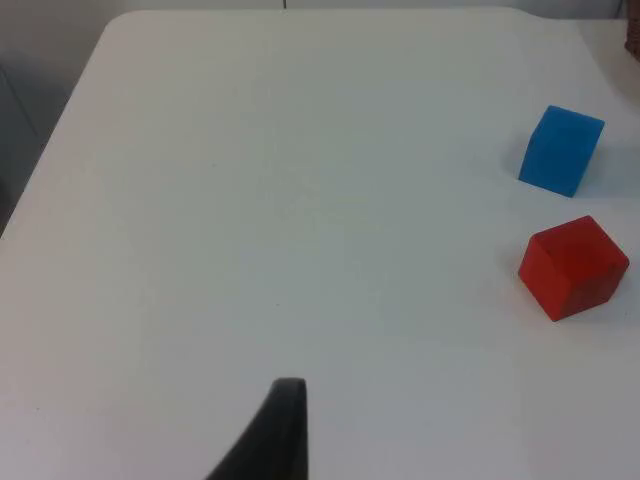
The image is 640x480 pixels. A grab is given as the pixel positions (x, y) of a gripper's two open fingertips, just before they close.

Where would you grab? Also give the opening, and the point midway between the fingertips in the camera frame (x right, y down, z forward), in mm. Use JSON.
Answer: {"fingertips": [[519, 143], [601, 169]], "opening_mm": 72, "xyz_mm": [206, -83, 542]}

